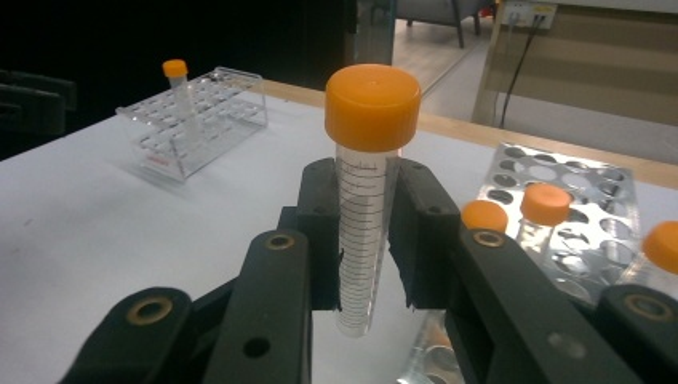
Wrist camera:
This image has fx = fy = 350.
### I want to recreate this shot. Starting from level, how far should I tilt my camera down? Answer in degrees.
38°

